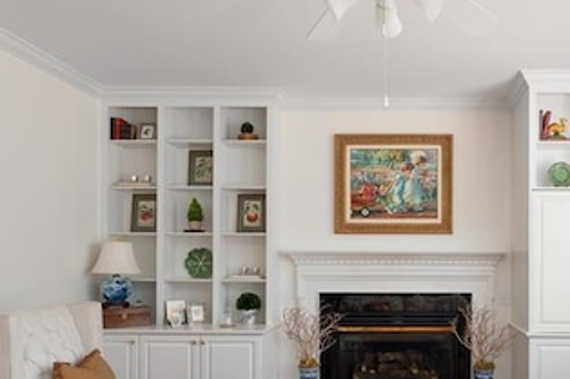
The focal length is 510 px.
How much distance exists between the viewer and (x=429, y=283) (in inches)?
160

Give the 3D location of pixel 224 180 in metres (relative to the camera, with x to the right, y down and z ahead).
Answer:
(-0.46, -0.05, 4.52)

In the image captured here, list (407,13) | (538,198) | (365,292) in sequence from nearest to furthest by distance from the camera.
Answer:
(407,13)
(538,198)
(365,292)

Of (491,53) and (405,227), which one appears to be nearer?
(491,53)

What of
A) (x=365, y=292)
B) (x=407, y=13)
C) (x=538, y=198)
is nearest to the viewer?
(x=407, y=13)

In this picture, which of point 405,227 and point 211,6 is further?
point 405,227

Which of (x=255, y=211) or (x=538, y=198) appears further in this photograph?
(x=255, y=211)

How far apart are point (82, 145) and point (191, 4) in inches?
74.4

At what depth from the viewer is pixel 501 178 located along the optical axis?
4095mm

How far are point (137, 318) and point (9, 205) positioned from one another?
1.17 meters

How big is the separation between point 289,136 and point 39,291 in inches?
85.6

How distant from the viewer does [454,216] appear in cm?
415

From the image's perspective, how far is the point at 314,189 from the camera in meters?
4.48

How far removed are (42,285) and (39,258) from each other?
0.62ft

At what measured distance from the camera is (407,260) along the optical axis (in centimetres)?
408

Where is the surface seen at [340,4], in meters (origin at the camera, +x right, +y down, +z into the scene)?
(0.23, -0.69, 2.04)

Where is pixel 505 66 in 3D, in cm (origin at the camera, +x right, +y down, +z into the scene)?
(156, -87, 348)

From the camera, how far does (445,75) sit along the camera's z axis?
12.2 ft

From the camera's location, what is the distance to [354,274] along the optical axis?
421 centimetres

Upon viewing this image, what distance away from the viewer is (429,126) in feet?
14.1

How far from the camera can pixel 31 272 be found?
382 cm

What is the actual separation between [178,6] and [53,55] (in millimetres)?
1359

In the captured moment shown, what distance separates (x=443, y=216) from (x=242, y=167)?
1.78 m
